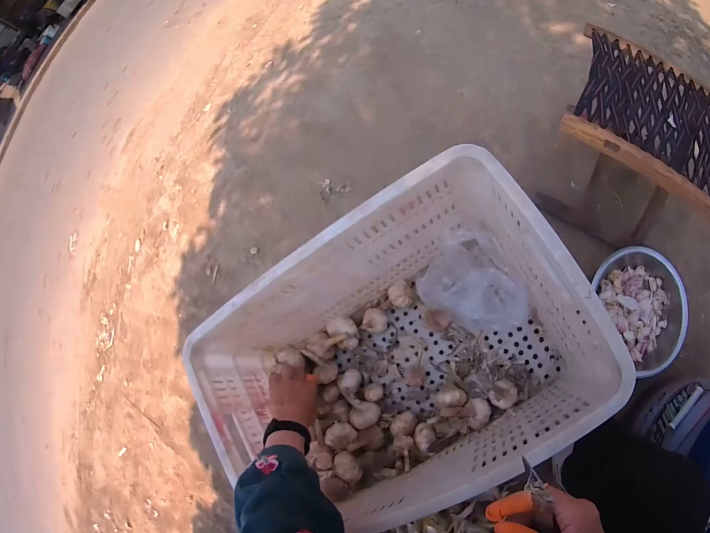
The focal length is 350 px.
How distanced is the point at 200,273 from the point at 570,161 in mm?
1014

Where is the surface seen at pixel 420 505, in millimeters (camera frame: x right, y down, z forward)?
(73, 265, 321)

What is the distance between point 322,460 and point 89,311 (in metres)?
1.36

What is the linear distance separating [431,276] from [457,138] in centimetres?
35.1

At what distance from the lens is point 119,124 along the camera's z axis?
4.738ft

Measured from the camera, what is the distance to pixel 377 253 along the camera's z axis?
541mm

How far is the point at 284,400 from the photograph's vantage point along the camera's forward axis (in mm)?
514

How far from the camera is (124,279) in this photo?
1.19 m

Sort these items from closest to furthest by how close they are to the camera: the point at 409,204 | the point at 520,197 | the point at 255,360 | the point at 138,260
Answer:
the point at 520,197 → the point at 409,204 → the point at 255,360 → the point at 138,260

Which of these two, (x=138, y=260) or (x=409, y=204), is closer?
(x=409, y=204)

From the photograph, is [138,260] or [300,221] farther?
[138,260]

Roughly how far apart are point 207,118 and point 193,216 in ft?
1.38

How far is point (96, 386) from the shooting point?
119.2cm

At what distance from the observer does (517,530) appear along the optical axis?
0.18 m

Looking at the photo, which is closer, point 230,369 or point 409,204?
point 409,204

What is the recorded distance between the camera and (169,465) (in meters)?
0.91

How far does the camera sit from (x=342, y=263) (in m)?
0.51

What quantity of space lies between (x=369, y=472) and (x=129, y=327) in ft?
3.46

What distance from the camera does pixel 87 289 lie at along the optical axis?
51.00 inches

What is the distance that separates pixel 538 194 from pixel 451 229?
22.6cm

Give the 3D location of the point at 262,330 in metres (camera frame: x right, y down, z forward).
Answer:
(-0.157, 0.107, 0.579)

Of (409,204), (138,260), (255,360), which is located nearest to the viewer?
(409,204)

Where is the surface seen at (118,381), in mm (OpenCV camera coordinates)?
(-946, 435, 1111)
